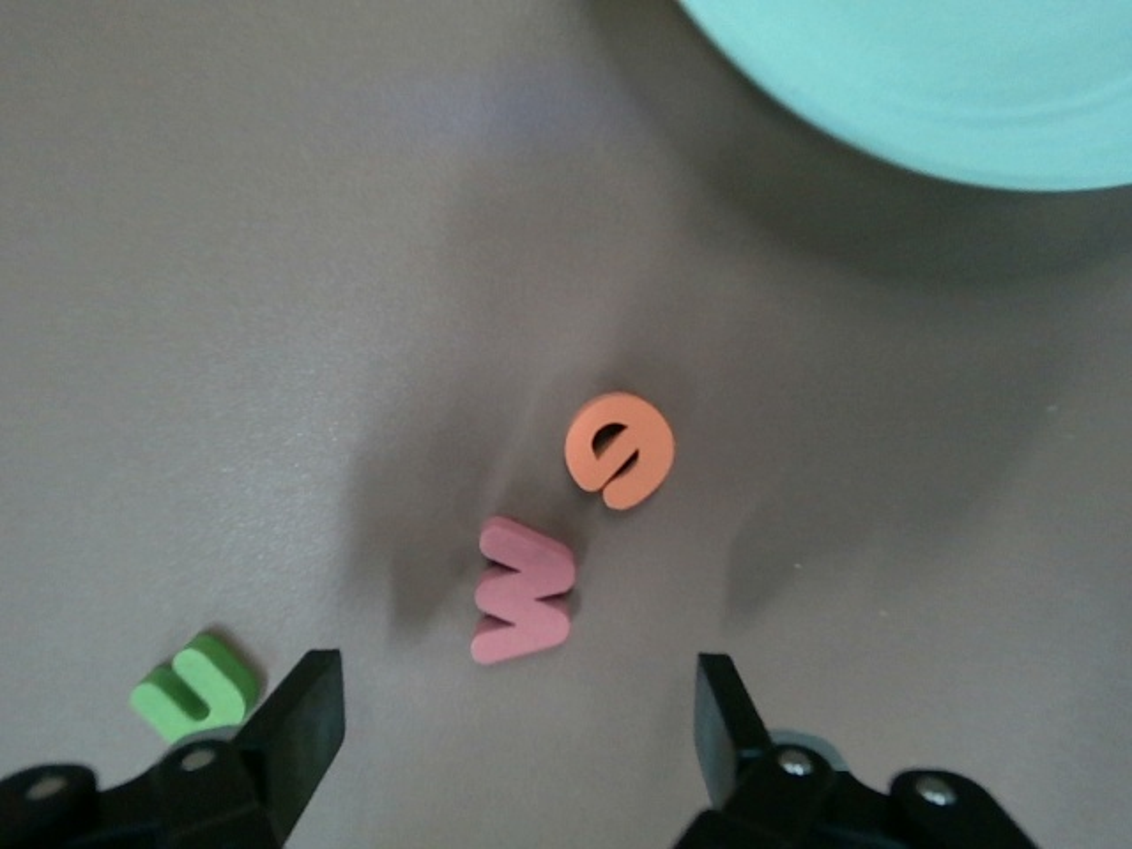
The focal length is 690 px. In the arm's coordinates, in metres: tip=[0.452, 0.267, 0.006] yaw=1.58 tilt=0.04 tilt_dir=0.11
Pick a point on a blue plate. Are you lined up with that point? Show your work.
Blue plate: pixel (984, 92)
Where the gripper would land: (526, 658)
Gap right in the image ≈ 0.103 m
Gap up in the image ≈ 0.132 m
Image right, in the arm's axes = (cos(yaw), sin(yaw)) = (cos(1.58), sin(1.58)) = (-0.009, 1.000)
Image up, in the arm's axes = (-sin(yaw), cos(yaw)) = (-1.000, -0.009)
Move = gap right × image right + gap up × image up = 0.103 × (-0.009, 1.000) + 0.132 × (-1.000, -0.009) = (-0.133, 0.102) m
New position = tip + move = (0.452, 0.267) + (-0.133, 0.102) = (0.319, 0.369) m
Length of the move = √((-0.133)² + 0.102²) = 0.168 m
Lined up (within 0.02 m)? 0.168 ≥ 0.02, so no
